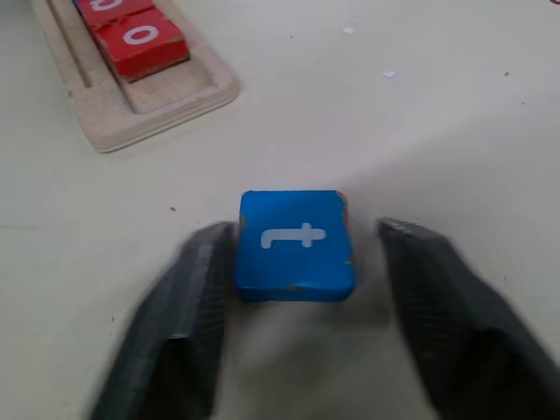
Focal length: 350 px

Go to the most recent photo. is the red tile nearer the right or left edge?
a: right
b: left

b

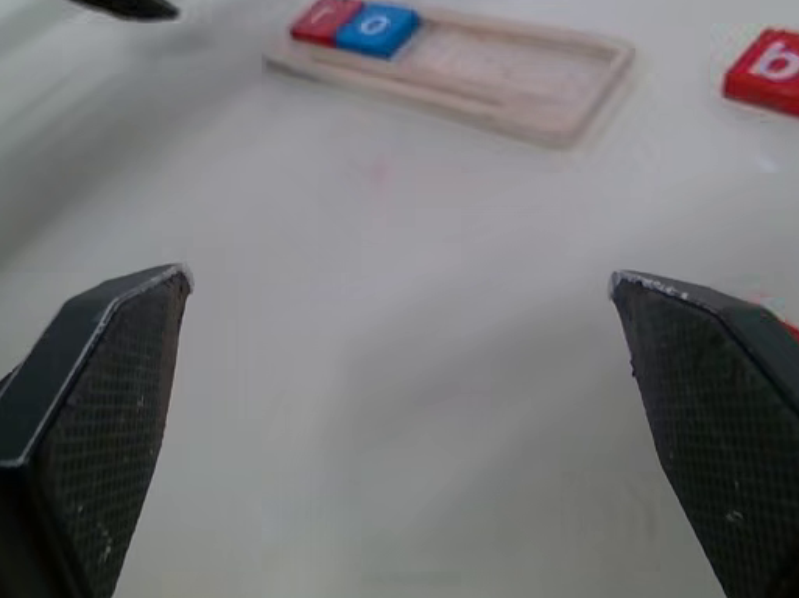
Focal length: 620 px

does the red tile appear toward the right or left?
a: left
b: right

b

